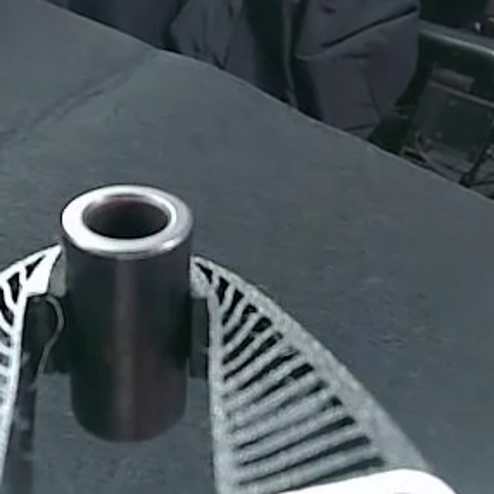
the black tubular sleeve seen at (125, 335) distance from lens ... 5 inches
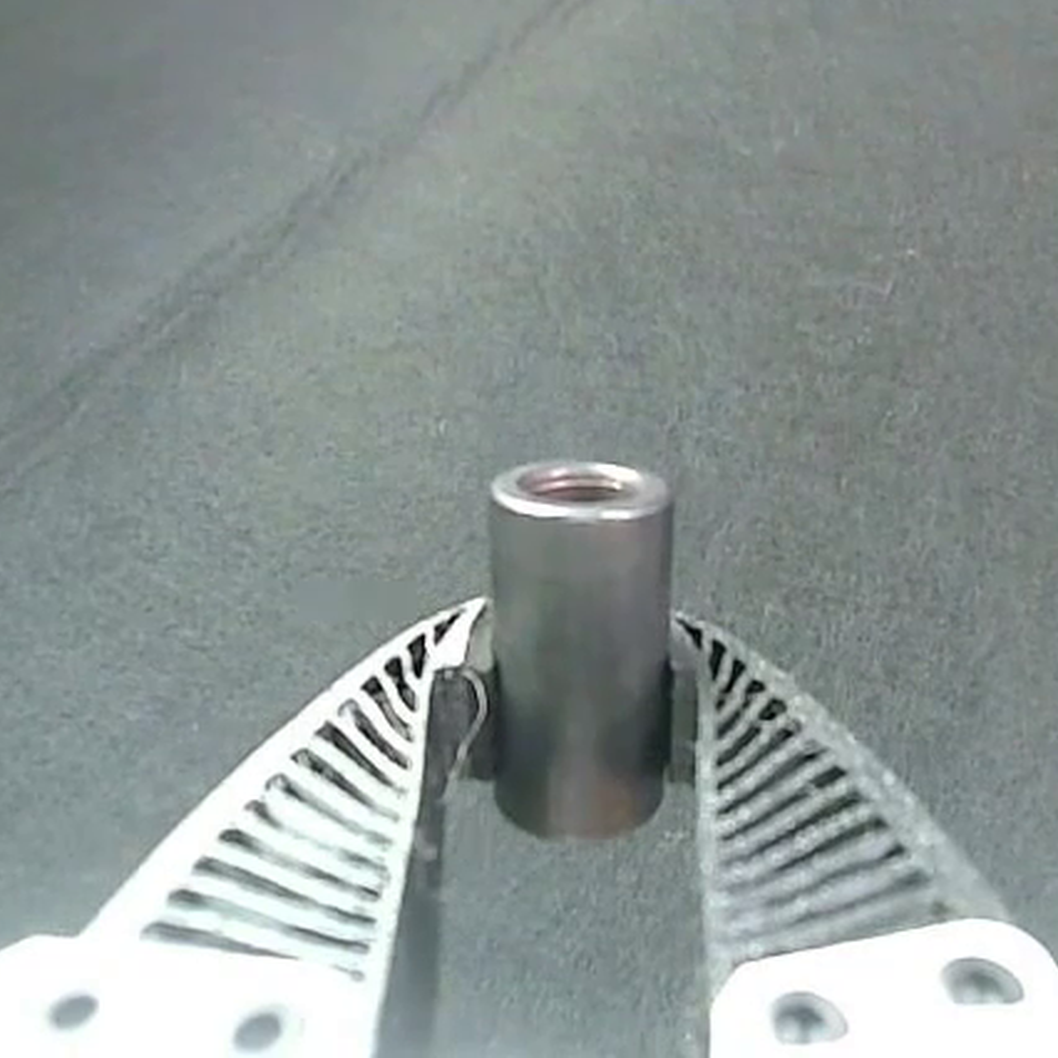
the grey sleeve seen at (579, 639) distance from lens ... 5 inches
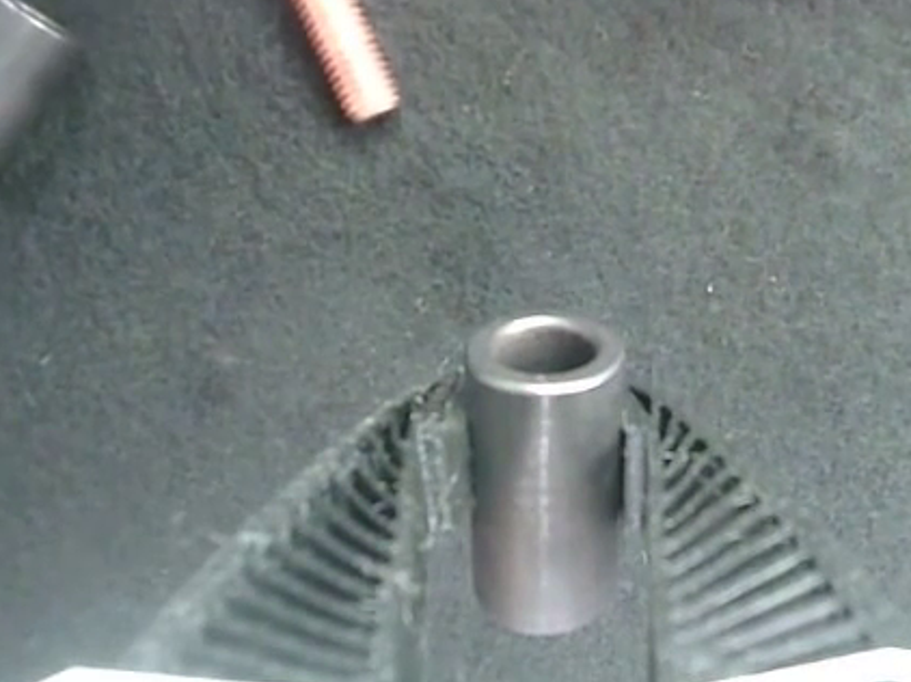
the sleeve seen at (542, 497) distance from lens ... 4 inches
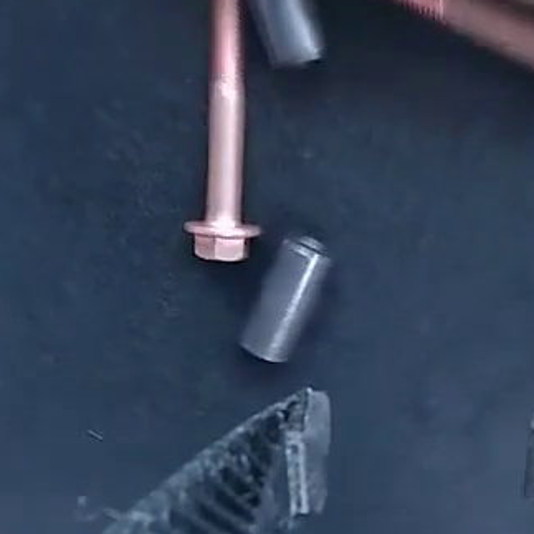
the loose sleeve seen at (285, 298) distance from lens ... 9 inches
